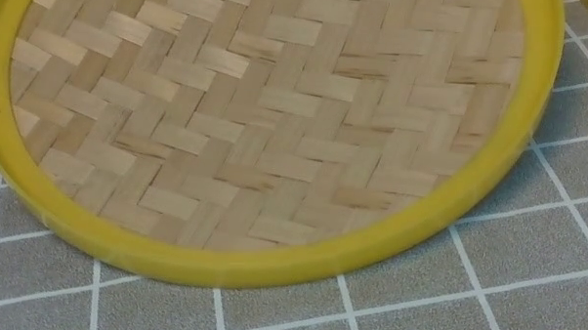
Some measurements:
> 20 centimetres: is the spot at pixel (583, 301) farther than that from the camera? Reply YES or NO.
YES
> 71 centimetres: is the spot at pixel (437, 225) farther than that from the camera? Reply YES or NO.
NO
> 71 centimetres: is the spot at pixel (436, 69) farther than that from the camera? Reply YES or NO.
NO
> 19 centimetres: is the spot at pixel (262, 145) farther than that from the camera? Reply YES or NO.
YES
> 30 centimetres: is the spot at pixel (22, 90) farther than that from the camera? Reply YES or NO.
YES
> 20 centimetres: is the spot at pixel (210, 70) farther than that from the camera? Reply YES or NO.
YES
